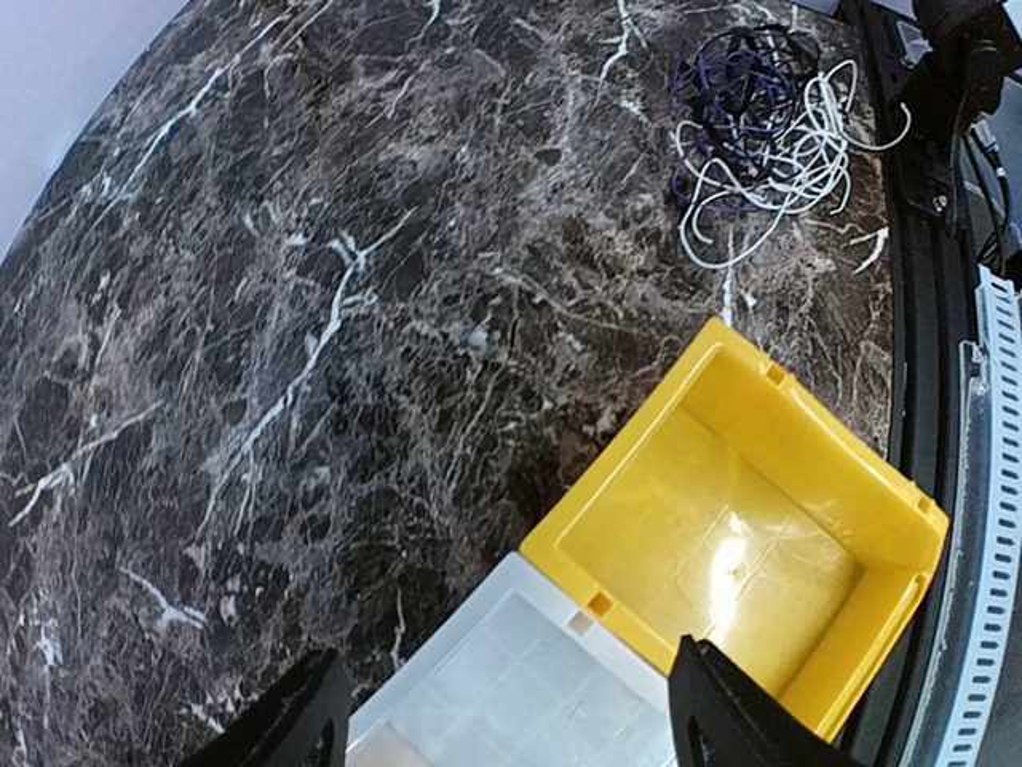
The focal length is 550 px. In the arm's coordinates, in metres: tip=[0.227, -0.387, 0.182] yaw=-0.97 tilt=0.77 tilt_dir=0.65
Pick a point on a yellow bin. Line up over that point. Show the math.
Yellow bin: pixel (736, 523)
Where the gripper would land: (524, 615)
Offset right in the image ≈ 0.108 m
Offset up in the image ≈ 0.039 m
Image right, in the arm's axes = (cos(yaw), sin(yaw)) = (cos(-0.97), sin(-0.97)) = (0.565, -0.825)
Image up, in the arm's axes = (-sin(yaw), cos(yaw)) = (0.825, 0.565)
Move = offset right * image right + offset up * image up = 0.108 * (0.565, -0.825) + 0.039 * (0.825, 0.565) = (0.093, -0.067) m
New position = tip + move = (0.227, -0.387) + (0.093, -0.067) = (0.320, -0.454) m
Length of the move = sqrt(0.093^2 + (-0.067)^2) = 0.115 m
Already lined up (within 0.02 m)? 0.115 >= 0.02, so no
